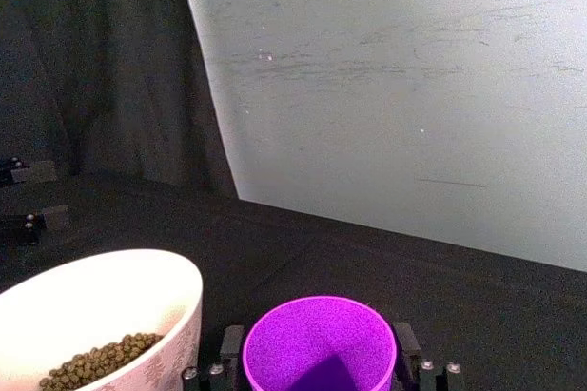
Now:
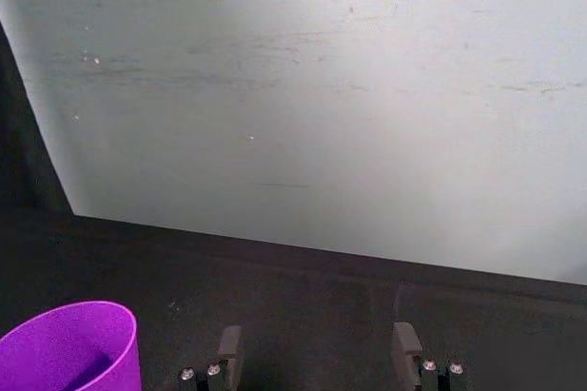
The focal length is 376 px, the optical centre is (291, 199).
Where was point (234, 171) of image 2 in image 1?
[399, 166]
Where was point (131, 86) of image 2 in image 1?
[300, 80]
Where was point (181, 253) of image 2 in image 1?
[366, 249]
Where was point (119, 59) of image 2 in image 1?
[290, 55]
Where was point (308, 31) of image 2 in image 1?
[505, 6]
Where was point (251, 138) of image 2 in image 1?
[422, 131]
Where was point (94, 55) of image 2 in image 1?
[268, 53]
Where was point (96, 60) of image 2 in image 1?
[269, 57]
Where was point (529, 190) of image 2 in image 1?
out of view
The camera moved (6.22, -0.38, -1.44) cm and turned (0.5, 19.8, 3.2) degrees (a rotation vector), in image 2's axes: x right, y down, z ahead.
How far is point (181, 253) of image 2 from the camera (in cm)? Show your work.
In image 1: (366, 249)
Lens distortion: small
With the camera's turn undone = (366, 249) rotated by (-0.5, -19.8, -3.2) degrees = (238, 251)
Shift in x = 238 - 181 = 57 px
Pixels from centre = 238 - 291 = -53 px
Depth = (focal length * move right - pixels from centre * move ahead) / shift = (376 * 6.22 - (-53) * (-1.44)) / 57 = (2338.72 - 76.32) / 57 = 2262.4 / 57 = 39.7 cm
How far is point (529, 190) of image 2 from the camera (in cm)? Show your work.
In image 1: out of view, so can't triangulate
Estimated depth ≈ 60.2 cm
